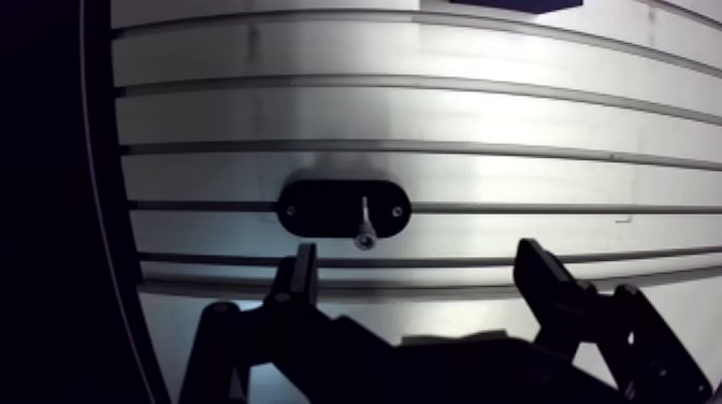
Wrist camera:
Tell me the distance from the viewpoint to the black oval holder at column 311, row 207. In millimeters, please.
Answer: 316 millimeters
Please report the distance between the lens and the slotted table at column 485, row 129. In millimeters, please.
Answer: 306 millimeters
How far does the camera sit from the bolt at column 365, row 222 in millimeters?
Answer: 289 millimeters
What's the camera's distance to the point at column 174, row 272 in millimeters?
Answer: 353 millimeters
Depth to the point at column 349, row 244, please. In millimeters, please.
Answer: 339 millimeters
